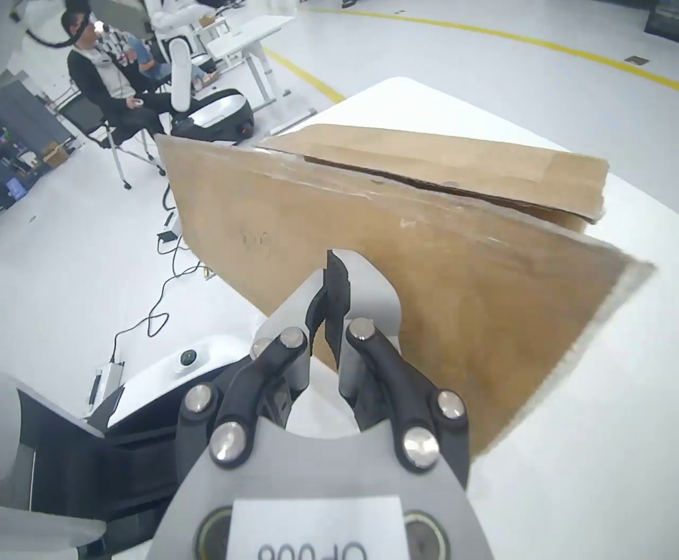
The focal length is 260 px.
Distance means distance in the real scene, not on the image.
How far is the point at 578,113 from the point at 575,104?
0.308ft

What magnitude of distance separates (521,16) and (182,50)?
2925 mm

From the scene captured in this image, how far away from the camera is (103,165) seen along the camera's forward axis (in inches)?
124.96

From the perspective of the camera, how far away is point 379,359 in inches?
2.97

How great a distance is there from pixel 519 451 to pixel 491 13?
3.621m

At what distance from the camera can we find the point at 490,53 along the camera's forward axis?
1771 millimetres

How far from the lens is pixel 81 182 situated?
312.2cm

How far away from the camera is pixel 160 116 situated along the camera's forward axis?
7.875 feet

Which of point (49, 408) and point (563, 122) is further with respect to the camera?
point (563, 122)

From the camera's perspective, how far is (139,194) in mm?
2327

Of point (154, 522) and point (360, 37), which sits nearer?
point (154, 522)

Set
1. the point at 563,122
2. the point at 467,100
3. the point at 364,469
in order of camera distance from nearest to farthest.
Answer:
the point at 364,469, the point at 563,122, the point at 467,100

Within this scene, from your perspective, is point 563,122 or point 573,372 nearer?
point 573,372

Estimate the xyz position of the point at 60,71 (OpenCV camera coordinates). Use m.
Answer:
(-3.986, -3.045, 3.378)

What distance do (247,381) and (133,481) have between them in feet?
2.549

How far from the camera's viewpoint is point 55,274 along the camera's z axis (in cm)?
202.2

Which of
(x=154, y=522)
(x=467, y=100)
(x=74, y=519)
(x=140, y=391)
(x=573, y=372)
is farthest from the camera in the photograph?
(x=467, y=100)

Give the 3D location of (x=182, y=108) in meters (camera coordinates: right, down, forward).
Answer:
(-1.208, -1.381, 2.067)

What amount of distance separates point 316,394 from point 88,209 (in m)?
3.394

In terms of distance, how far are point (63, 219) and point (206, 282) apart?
102.03 inches

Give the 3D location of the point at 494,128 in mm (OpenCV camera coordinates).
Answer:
(322, -278, 461)

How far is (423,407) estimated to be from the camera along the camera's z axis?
0.210ft

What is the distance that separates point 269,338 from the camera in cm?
8.8
